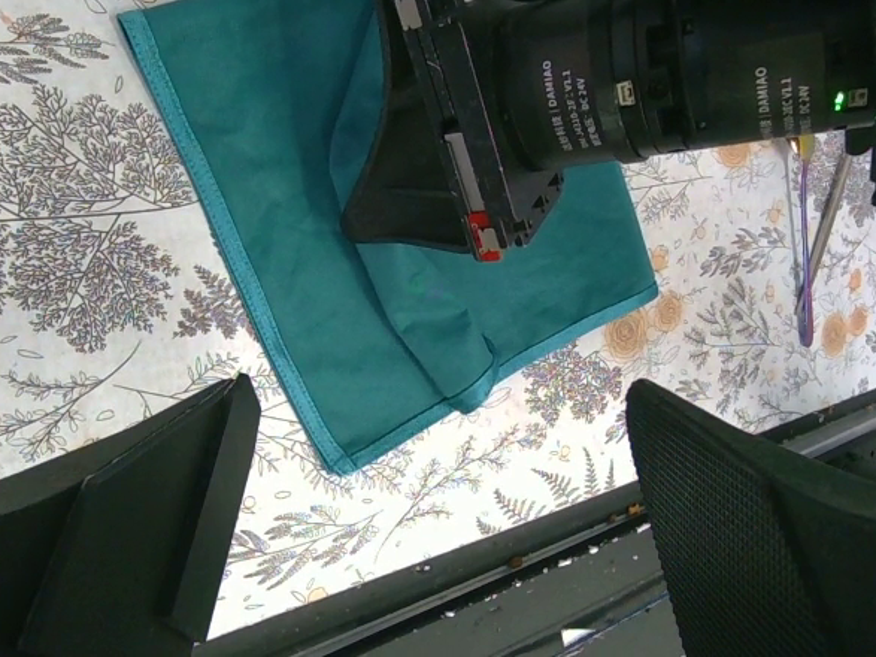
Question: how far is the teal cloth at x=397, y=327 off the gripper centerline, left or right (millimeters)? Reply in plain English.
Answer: The off-center distance of the teal cloth at x=397, y=327 from the gripper centerline is 24 millimeters left.

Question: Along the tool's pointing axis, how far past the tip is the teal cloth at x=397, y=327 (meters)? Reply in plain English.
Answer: The approach depth from the fingertips to the teal cloth at x=397, y=327 is about 0.128 meters.

